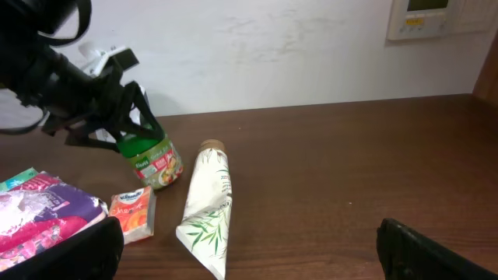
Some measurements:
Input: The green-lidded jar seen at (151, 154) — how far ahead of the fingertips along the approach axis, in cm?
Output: around 23.0 cm
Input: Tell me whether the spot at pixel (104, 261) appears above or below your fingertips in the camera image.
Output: below
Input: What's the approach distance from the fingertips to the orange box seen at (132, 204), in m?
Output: around 0.184 m
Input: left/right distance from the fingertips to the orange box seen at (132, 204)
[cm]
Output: left 14.7 cm
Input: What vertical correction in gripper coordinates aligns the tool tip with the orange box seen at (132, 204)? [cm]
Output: down 13.9 cm
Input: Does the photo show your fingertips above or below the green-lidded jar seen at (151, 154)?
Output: below
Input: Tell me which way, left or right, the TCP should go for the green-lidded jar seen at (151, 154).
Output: left
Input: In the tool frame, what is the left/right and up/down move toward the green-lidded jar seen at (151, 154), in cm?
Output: left 13.1 cm, down 9.0 cm
